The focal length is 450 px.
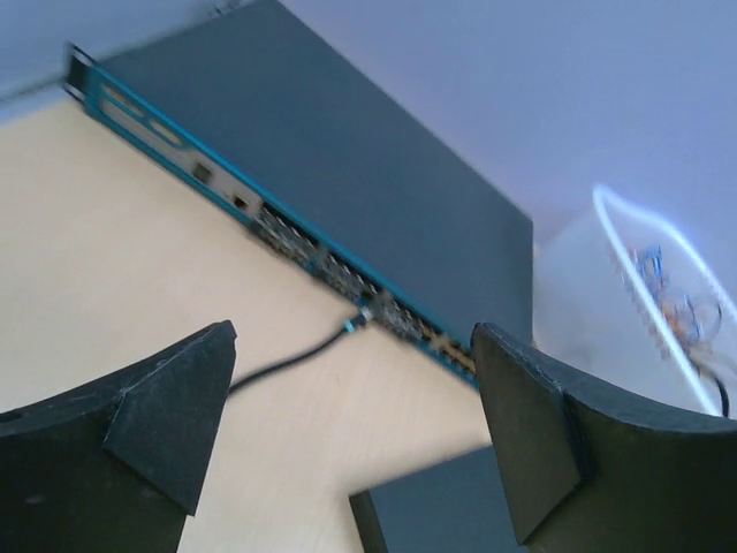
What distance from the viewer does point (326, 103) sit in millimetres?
462

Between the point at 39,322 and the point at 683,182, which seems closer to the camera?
the point at 39,322

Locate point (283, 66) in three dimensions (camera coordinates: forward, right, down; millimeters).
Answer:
(453, -89, -219)

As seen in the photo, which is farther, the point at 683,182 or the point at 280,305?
the point at 683,182

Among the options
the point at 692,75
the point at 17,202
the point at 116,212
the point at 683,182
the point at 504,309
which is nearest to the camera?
the point at 17,202

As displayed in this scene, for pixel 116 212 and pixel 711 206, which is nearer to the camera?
pixel 116 212

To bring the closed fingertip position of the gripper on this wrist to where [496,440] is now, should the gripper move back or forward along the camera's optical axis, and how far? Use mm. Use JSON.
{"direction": "back", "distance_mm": 22}

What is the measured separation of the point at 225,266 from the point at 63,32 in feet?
0.824

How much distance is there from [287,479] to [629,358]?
33.0 centimetres

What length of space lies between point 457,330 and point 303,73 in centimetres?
30.7

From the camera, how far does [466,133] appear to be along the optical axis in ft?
2.021

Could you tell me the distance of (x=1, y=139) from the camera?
0.292 m

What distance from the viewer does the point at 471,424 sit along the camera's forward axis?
401 millimetres

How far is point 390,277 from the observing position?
14.82 inches

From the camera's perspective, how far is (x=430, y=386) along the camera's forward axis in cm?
39.6

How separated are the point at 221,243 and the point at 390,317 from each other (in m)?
0.150

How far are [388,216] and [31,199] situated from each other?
0.269 meters

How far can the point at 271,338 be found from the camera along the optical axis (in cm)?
33.0

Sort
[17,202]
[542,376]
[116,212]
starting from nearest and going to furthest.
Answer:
[542,376], [17,202], [116,212]

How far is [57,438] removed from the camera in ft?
0.219

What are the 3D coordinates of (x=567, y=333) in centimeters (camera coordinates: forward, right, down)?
(48.8, 21.3, 5.5)

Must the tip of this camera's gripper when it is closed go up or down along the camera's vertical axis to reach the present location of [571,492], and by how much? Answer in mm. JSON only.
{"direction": "down", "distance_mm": 21}

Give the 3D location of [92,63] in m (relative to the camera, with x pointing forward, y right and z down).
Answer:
(0.313, -0.196, -0.154)

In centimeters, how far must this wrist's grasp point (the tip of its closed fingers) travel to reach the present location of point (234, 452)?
17.1

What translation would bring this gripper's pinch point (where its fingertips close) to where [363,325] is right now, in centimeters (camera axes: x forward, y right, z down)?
(22.3, -0.1, 1.9)

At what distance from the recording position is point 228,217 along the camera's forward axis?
1.200 feet

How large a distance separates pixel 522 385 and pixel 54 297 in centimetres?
27.1
